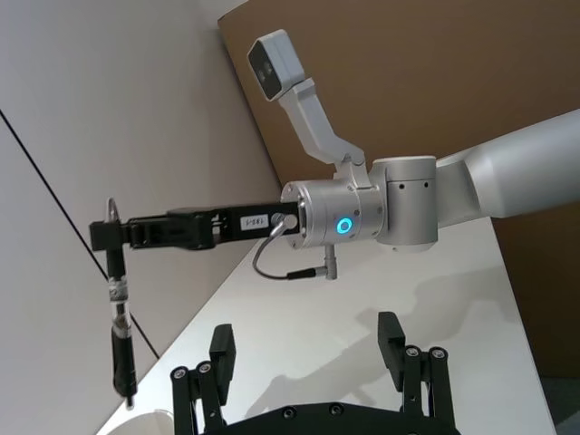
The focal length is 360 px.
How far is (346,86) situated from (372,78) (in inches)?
2.19

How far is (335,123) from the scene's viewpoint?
812 mm

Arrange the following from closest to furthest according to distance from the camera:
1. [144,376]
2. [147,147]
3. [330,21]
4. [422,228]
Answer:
1. [422,228]
2. [144,376]
3. [147,147]
4. [330,21]

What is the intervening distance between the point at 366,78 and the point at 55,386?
28.69 inches

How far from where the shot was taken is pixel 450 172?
0.33m

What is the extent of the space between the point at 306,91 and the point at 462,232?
43.7cm

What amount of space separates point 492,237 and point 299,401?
1.261ft

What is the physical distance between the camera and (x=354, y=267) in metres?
0.61

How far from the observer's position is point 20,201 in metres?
0.43

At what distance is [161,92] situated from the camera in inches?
25.94

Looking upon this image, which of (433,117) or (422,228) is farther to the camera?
(433,117)

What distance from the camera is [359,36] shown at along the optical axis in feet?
2.30

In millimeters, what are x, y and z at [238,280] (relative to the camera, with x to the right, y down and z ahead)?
(-107, 137, 722)

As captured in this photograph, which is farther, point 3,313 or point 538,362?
point 538,362

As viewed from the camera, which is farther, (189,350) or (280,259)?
(280,259)

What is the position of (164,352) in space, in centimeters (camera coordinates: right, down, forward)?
(-20.8, 22.8, 58.0)

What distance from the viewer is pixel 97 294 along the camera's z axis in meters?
0.50

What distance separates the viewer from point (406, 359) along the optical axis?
156 mm

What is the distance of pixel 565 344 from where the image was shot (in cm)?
87.5

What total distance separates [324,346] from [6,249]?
0.40 m

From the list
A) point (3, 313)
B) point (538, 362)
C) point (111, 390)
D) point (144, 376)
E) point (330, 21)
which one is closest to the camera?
point (3, 313)

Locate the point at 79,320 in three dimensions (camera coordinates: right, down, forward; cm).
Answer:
(-28.3, 14.4, 47.2)

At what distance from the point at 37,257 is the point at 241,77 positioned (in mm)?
582
